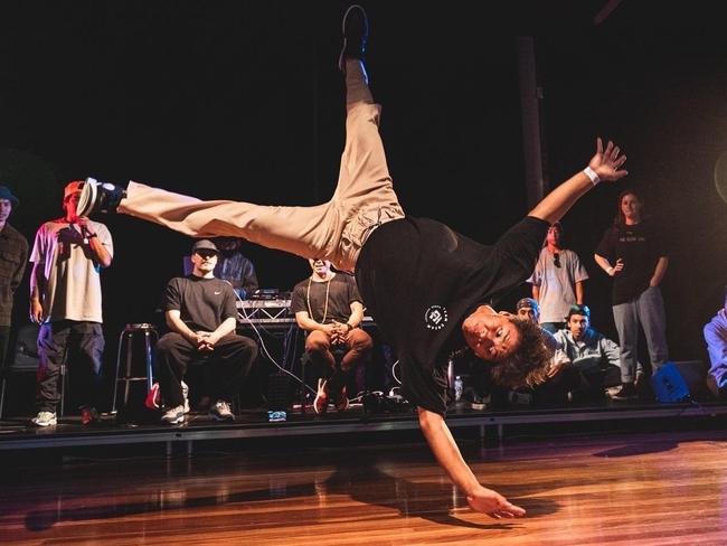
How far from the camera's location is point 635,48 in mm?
6598

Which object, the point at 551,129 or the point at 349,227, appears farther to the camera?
the point at 551,129

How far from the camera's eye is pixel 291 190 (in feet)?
21.3

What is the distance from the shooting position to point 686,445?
12.5ft

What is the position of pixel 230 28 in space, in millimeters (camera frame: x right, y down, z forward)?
(-1346, -2481, 6020)

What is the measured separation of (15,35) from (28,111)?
706 millimetres

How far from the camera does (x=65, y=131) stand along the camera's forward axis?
587 centimetres

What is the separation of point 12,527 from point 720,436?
4.30 meters

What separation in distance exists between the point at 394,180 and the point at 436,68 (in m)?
1.36

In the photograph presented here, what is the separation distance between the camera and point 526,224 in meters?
2.62

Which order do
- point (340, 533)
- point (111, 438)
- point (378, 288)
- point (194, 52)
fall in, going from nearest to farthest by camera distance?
1. point (340, 533)
2. point (378, 288)
3. point (111, 438)
4. point (194, 52)

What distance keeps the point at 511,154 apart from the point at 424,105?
117cm

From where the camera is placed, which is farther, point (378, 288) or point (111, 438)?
point (111, 438)

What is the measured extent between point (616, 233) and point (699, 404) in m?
1.80

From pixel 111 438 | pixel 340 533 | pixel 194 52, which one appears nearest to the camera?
pixel 340 533

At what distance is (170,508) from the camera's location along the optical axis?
2.60 metres

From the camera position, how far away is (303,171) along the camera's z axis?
6.50 m

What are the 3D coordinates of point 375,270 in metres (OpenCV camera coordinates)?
(0.05, -0.01, 2.66)

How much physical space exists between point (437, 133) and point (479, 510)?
5.33m

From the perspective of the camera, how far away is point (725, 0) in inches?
240

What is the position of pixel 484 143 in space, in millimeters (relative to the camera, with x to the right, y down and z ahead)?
(1414, -1505, 6906)

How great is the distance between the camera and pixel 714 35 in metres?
6.27
